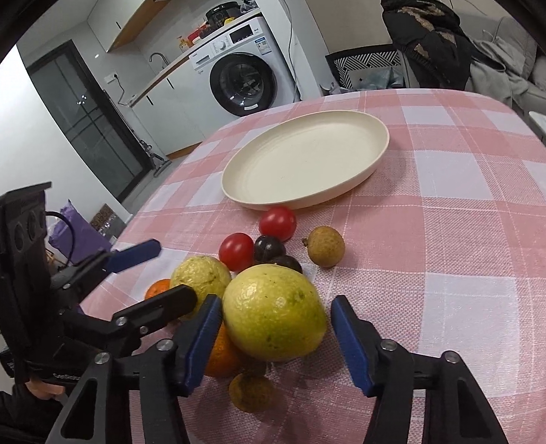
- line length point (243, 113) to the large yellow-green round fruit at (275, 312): 163 cm
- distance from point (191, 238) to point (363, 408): 24 cm
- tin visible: 0
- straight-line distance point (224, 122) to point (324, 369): 199 cm
